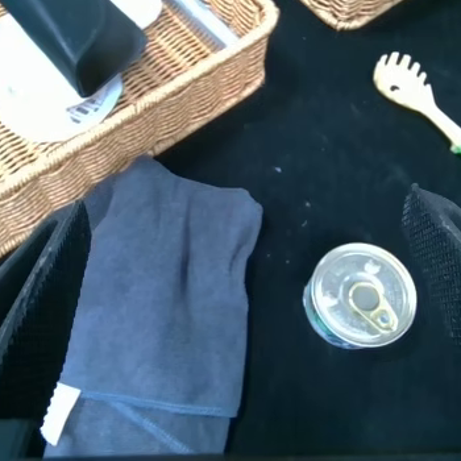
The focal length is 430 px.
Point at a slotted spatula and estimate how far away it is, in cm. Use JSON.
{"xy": [399, 78], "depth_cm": 36.4}
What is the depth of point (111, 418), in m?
0.264
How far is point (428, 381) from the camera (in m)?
0.281
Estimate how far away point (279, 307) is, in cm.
29.8
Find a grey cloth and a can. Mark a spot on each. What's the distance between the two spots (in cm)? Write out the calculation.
Grey cloth: pixel (157, 348), depth ≈ 26.9 cm
Can: pixel (358, 298), depth ≈ 26.8 cm
Gap in the image plane ≈ 13.1 cm
Depth gap = 26.9 - 26.8 = 0.1 cm
Distance = √(gap in the image plane² + depth gap²) = √(13.1² + 0.1²) = 13.1 cm
